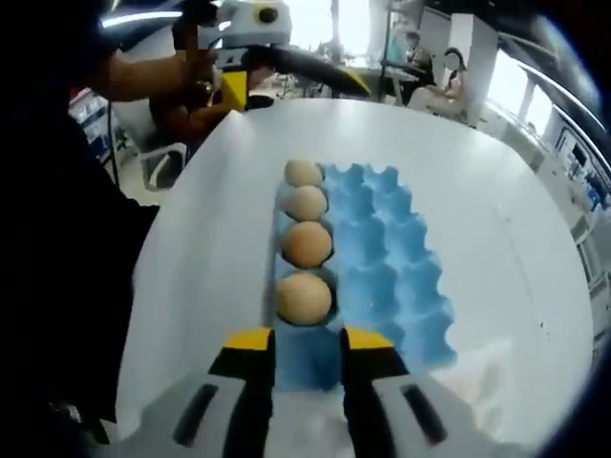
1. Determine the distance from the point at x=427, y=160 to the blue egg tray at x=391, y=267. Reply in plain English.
I get 28.4 cm.
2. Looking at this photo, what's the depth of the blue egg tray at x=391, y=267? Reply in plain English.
That's 14.8 cm.
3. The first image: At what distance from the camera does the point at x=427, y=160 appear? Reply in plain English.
About 31.3 cm from the camera.
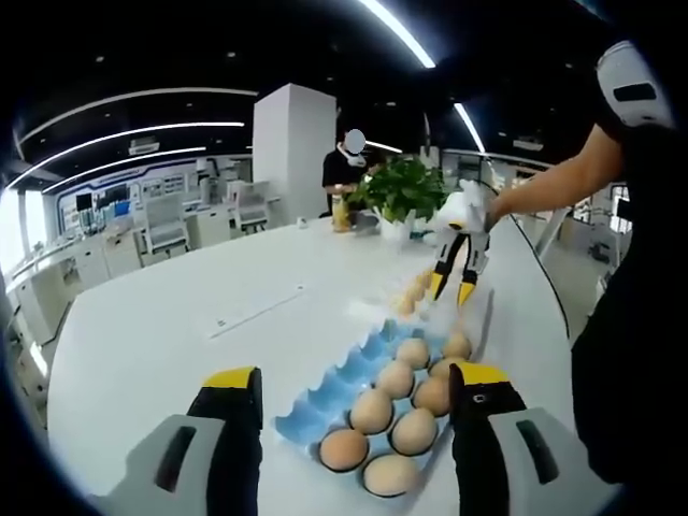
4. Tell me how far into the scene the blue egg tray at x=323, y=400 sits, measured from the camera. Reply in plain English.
Around 21.3 cm.
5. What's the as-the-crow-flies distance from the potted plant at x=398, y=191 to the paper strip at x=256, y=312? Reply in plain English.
About 58.2 cm, straight-line.
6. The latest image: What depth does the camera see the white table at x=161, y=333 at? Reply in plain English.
Depth: 30.7 cm.
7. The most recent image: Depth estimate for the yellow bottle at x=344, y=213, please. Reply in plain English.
The depth is 98.0 cm.
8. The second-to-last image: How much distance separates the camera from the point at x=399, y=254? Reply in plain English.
I'd say 16.7 cm.
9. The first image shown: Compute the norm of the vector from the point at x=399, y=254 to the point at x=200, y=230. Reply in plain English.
I'd say 22.4 cm.
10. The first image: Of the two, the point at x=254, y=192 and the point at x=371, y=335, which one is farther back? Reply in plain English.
Probably the point at x=254, y=192.
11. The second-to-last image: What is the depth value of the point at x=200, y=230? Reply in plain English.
It's roughly 22.3 cm from the lens.
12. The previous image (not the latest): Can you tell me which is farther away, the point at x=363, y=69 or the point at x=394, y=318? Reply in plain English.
The point at x=363, y=69.
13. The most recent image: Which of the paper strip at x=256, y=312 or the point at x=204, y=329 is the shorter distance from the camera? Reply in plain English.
That would be the point at x=204, y=329.
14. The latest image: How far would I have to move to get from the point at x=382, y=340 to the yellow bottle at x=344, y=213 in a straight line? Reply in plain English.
My estimate is 74.7 cm.
